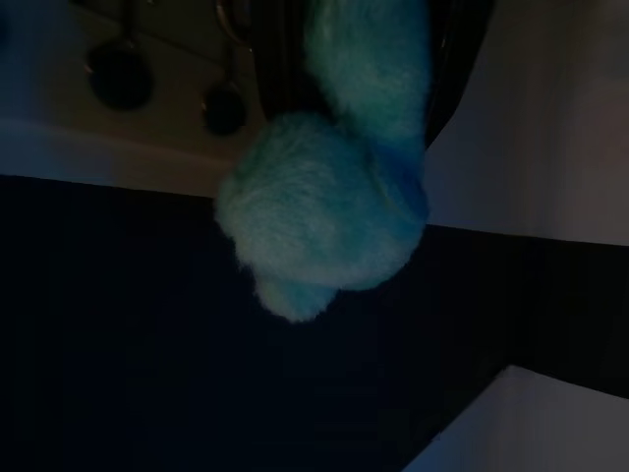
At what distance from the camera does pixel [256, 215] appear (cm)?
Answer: Approx. 7.1 centimetres.
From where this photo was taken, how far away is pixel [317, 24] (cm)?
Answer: Approx. 6.6 centimetres.
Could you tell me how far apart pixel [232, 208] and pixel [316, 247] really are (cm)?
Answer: Approx. 1.7 centimetres.
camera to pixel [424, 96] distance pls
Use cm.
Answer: Approx. 6.9 centimetres.
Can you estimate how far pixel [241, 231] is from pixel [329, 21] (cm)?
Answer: Approx. 4.0 centimetres.
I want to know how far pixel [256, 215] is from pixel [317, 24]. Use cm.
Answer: Approx. 3.5 centimetres.
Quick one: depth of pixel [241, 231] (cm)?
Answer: Approx. 7.3 centimetres.
